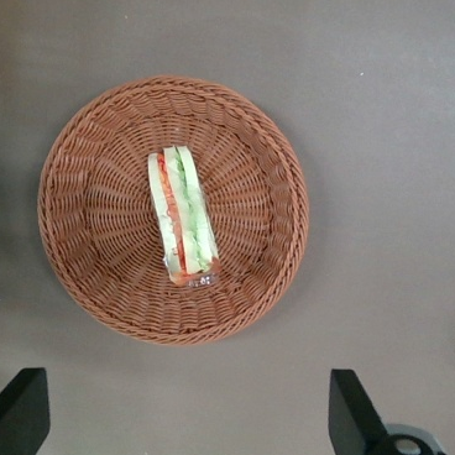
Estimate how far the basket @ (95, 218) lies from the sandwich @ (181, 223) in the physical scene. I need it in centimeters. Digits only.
14.5
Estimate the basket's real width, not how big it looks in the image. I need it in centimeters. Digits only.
29.2
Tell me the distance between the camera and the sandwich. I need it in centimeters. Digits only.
47.1
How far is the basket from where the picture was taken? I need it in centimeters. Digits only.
56.5
